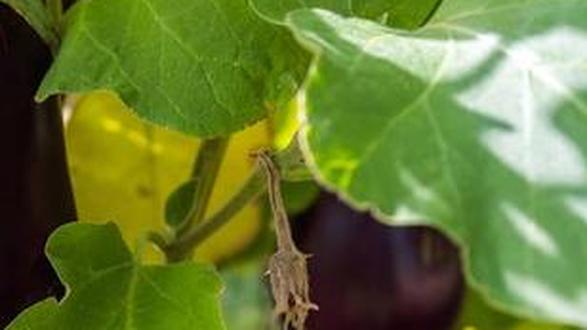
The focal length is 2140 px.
the leaf stem at pixel (229, 206), width
Roughly is fine.
about 6 millimetres
Tell me the distance between the leaf stem at pixel (229, 206) and the yellowing leaf at pixel (151, 172). Roughly is fine.
about 150 millimetres
